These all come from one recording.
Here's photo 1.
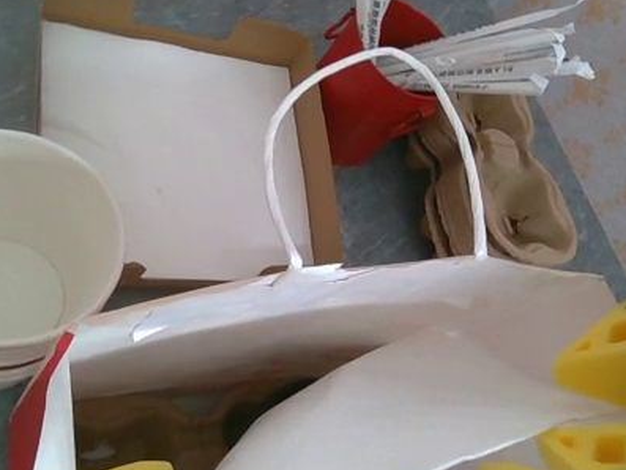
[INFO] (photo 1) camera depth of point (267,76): 53.7 cm.
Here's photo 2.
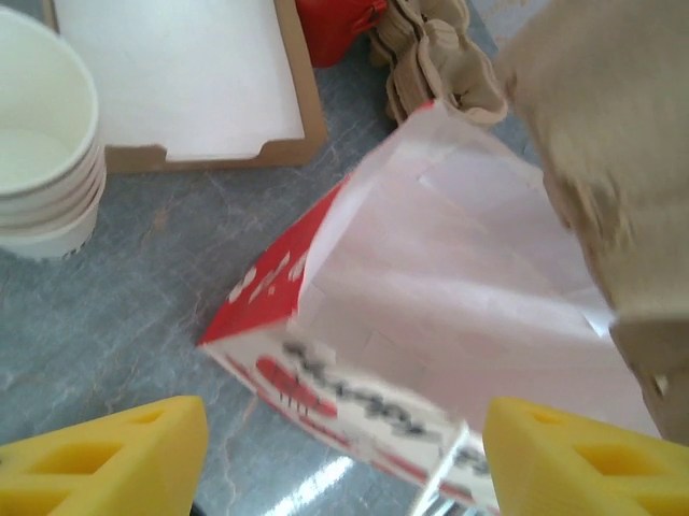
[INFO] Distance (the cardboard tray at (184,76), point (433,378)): 37.3 cm.
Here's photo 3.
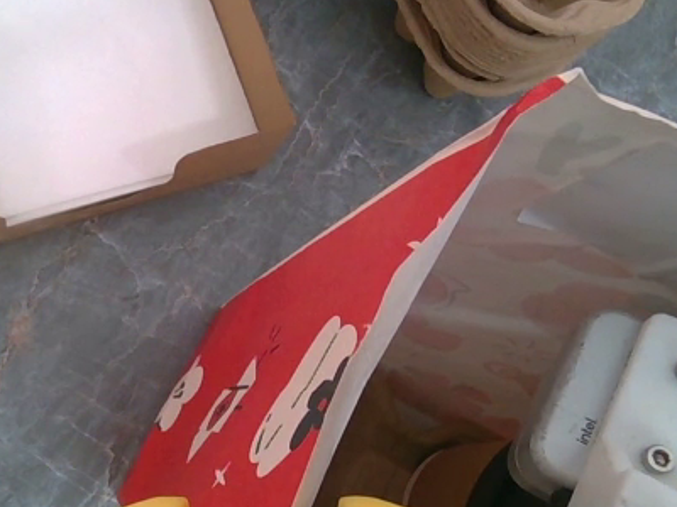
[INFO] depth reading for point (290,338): 15.4 cm.
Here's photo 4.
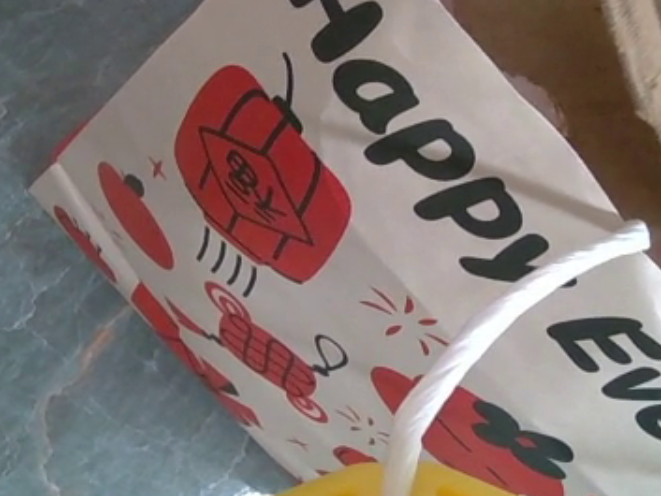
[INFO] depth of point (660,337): 12.4 cm.
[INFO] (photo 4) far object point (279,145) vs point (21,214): Point (21,214).
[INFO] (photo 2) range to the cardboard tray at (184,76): 38.4 cm.
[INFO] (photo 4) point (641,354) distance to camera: 12.9 cm.
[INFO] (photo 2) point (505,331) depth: 31.0 cm.
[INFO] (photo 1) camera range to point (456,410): 22.8 cm.
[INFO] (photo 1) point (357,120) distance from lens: 50.4 cm.
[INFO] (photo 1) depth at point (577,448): 19.1 cm.
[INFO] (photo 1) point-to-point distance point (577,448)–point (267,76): 42.0 cm.
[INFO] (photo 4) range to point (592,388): 14.4 cm.
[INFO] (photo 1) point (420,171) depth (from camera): 60.7 cm.
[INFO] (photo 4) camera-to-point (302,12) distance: 12.0 cm.
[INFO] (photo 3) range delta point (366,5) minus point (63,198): 12.1 cm.
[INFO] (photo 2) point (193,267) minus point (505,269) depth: 10.6 cm.
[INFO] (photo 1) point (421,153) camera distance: 55.8 cm.
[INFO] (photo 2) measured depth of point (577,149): 8.5 cm.
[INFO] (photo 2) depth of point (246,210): 39.9 cm.
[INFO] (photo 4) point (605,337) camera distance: 13.0 cm.
